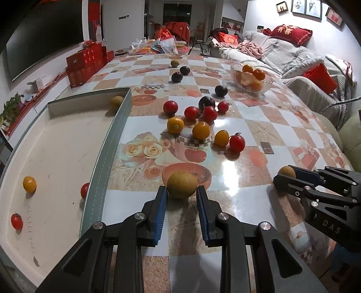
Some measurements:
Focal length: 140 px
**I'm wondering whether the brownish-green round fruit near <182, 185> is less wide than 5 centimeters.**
yes

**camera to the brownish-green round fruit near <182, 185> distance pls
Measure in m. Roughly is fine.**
0.11 meters

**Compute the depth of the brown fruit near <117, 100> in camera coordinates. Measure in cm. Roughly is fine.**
19 centimeters

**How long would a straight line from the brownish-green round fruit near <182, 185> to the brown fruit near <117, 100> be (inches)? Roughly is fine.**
7 inches

